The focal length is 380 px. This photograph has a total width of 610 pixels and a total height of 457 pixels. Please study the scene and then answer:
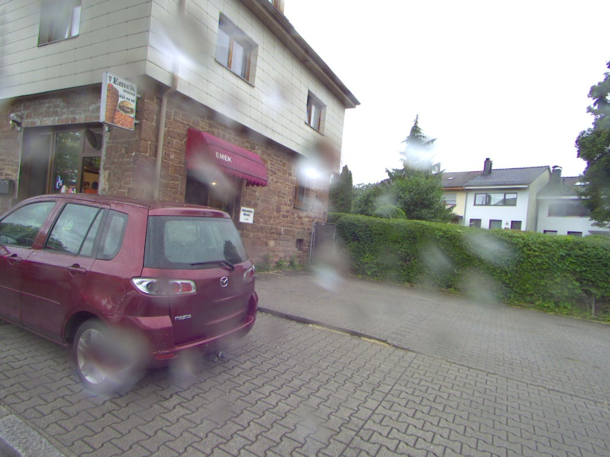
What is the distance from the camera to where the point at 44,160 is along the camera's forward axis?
368 inches

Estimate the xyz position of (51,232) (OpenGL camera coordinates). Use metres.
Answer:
(-2.31, -0.03, -3.35)

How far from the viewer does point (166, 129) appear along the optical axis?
789cm

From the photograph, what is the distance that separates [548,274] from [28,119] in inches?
566

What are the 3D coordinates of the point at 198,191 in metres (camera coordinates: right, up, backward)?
(-2.62, 0.87, -9.15)

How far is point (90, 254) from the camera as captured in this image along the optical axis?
3518 mm

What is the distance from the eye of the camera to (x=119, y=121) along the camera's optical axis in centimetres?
706

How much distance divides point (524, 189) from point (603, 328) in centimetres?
3242

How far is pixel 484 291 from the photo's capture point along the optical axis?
37.3 ft

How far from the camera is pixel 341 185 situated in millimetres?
40028

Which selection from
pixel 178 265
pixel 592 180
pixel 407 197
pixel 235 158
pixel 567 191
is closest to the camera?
pixel 178 265

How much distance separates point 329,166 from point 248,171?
601 cm

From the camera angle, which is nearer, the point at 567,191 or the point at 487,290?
the point at 487,290

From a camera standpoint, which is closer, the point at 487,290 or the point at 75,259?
the point at 75,259

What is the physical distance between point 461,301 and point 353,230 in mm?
4280

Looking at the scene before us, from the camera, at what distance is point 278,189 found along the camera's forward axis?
474 inches

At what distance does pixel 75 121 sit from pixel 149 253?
731 cm

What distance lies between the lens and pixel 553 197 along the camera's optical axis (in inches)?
1498

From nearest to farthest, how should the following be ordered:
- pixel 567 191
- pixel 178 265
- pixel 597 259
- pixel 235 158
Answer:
pixel 178 265 → pixel 235 158 → pixel 597 259 → pixel 567 191

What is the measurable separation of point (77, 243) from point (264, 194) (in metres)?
8.08

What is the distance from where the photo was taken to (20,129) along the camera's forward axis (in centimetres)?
942

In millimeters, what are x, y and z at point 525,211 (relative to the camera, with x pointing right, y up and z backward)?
(21357, 1616, -37264)
